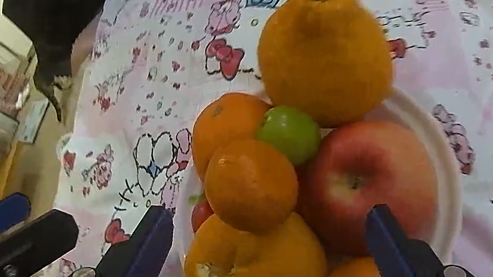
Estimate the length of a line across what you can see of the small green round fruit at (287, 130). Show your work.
Real span ≈ 3.4 cm
Edge pixels: (265, 114), (316, 151)
Span in pixels = √((316 - 265)² + (151 - 114)²) = 63 px
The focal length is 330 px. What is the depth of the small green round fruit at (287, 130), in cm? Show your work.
Depth = focal length · real span / span in pixels = 330 · 3.4 / 63 = 17.8 cm
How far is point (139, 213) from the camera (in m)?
0.275
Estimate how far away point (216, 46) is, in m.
0.329
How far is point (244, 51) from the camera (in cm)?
31.3
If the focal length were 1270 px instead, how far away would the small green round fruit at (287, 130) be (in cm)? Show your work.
Depth = focal length · real span / span in pixels = 1270 · 3.4 / 63 = 68.5 cm
